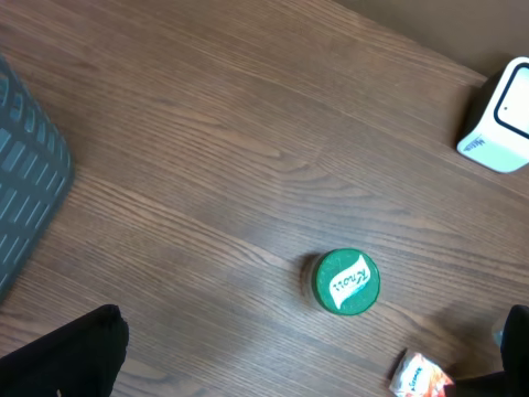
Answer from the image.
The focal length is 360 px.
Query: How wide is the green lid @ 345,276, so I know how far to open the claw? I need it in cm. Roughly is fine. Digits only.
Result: 7
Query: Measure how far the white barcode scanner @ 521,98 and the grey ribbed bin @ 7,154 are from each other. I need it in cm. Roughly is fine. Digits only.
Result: 54
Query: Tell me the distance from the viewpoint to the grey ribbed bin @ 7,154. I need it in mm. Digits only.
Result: 258
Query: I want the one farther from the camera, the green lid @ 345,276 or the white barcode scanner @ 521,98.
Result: white barcode scanner
